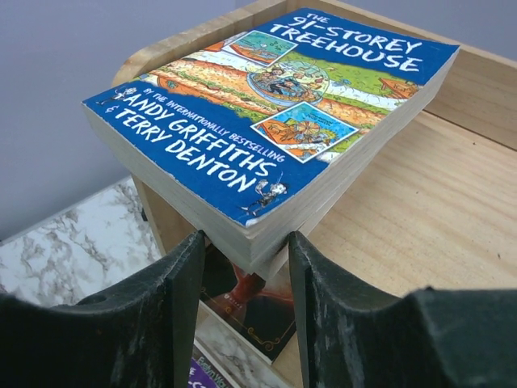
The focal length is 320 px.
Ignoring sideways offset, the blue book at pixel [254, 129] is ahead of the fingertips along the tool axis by 4.3 cm.
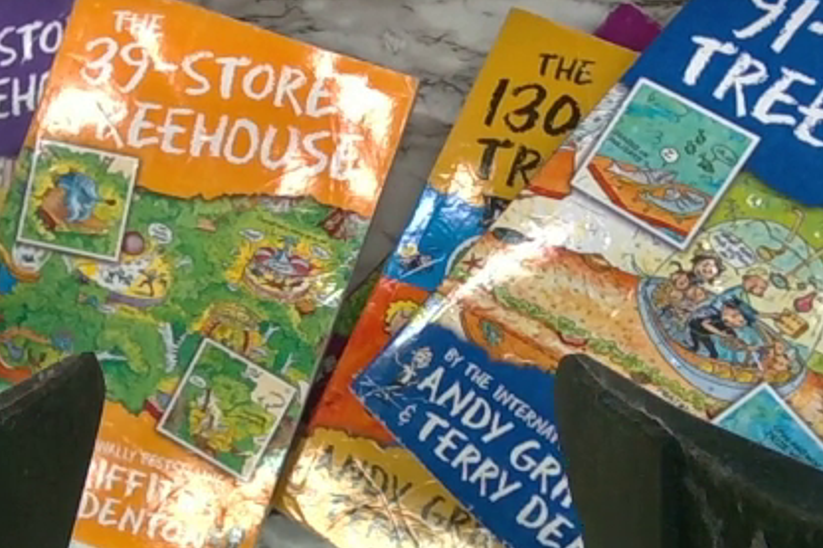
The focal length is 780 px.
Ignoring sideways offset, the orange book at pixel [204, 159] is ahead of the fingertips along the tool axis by 12.8 cm.
